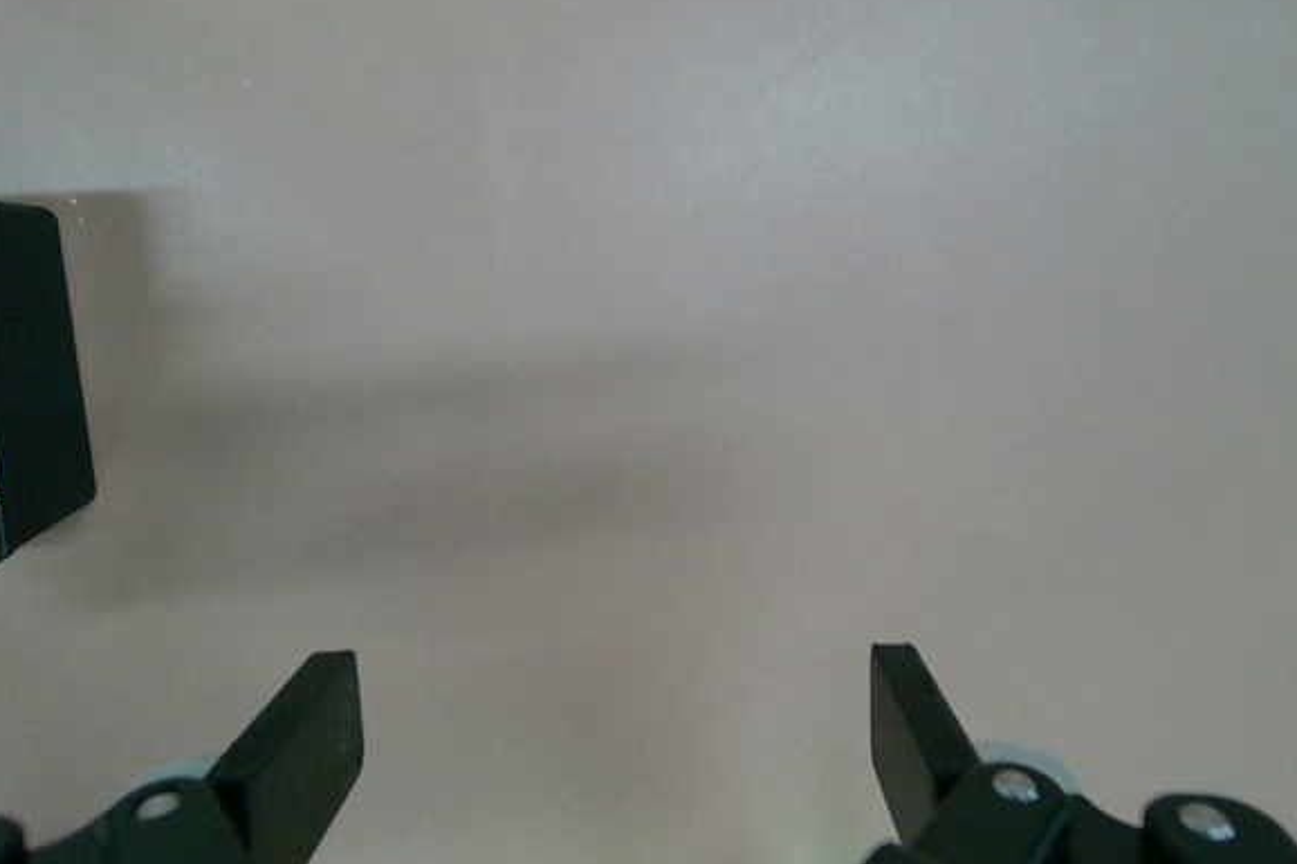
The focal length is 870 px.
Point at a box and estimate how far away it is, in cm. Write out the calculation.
Location: (21, 380)
Edges: (23, 205), (23, 544)
Apparent span = 544 - 205 = 339 px
Actual span: about 22.7 cm
Depth = focal length * actual span / apparent span = 870 * 22.7 / 339 = 58.3 cm
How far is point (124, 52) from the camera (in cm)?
60.4
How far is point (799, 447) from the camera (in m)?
0.634
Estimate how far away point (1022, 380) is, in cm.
62.1
